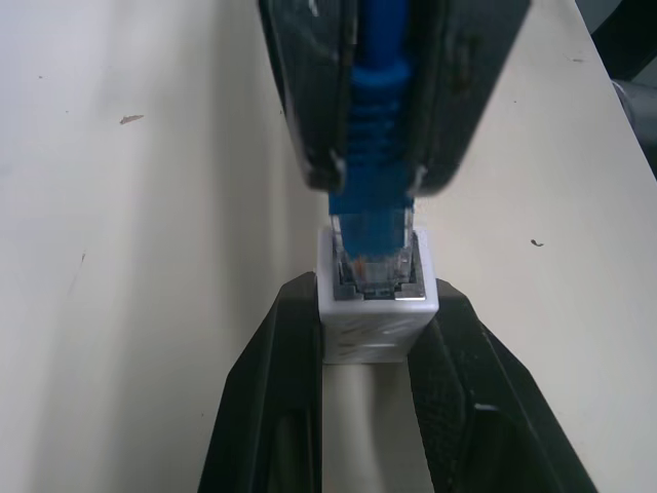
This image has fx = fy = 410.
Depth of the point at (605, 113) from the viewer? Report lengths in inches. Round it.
6 in
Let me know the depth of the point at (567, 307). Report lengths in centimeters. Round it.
11 cm
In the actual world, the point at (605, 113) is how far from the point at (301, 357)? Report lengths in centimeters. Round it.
14 cm
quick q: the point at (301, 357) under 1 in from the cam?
no
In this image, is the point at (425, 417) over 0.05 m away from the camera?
yes
